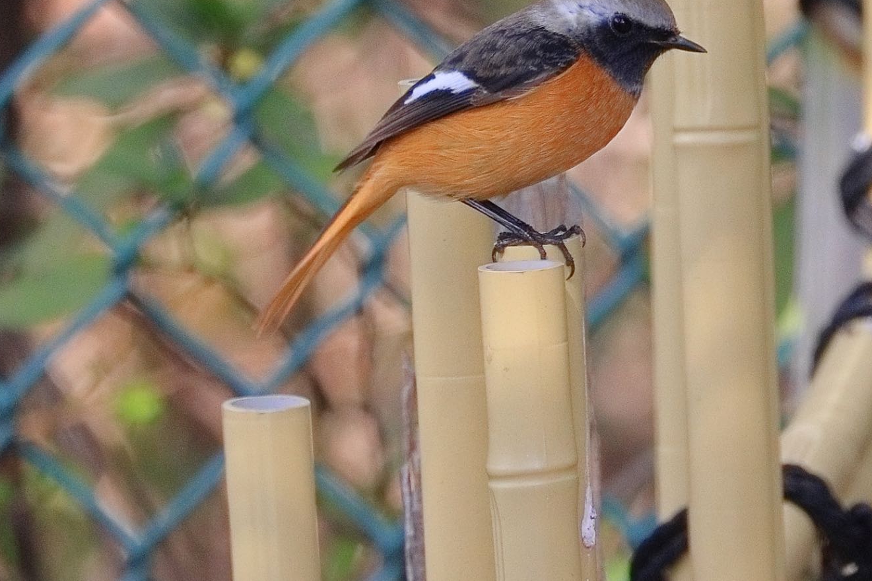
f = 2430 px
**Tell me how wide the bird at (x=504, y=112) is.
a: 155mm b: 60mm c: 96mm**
b

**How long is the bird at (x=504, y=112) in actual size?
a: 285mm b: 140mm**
b

